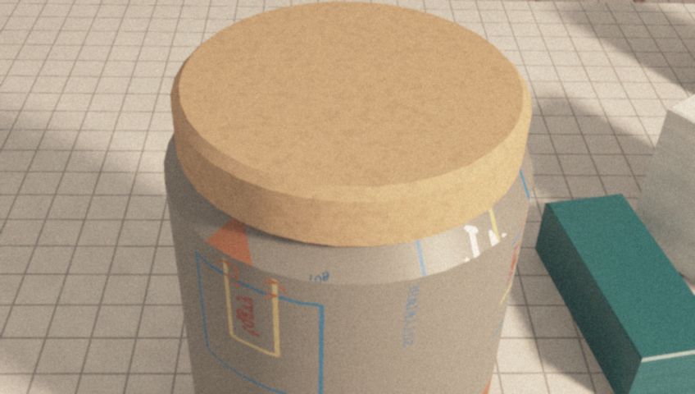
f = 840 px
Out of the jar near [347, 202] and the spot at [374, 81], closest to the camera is the jar near [347, 202].
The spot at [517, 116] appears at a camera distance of 17 cm.
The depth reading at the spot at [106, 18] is 45 cm.
